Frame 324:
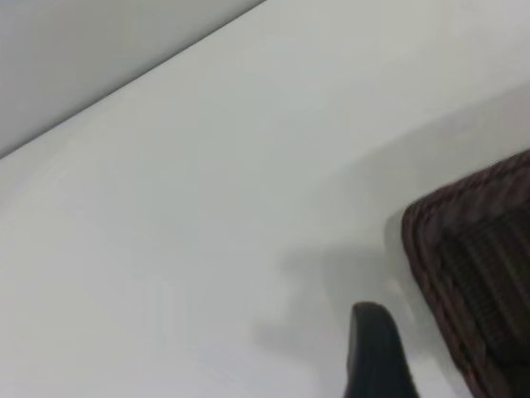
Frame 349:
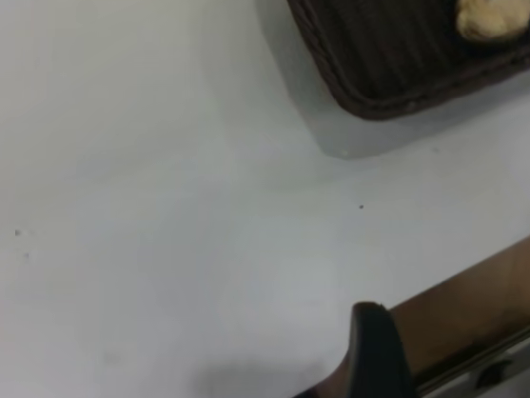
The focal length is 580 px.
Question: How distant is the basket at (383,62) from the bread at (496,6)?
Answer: 99 millimetres.

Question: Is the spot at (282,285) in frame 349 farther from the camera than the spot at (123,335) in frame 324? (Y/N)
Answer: N.

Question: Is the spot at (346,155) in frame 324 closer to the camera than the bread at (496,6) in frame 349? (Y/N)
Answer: N.

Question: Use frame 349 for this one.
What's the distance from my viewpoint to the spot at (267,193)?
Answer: 506 millimetres.

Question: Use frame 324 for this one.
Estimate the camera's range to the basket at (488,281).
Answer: 512 millimetres.

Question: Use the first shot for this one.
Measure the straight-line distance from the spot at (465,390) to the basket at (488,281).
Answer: 98 millimetres.

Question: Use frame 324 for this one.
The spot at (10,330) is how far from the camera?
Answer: 588 millimetres.

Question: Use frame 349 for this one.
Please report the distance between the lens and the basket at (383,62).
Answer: 521 millimetres.

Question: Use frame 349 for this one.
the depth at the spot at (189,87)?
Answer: 526 millimetres.

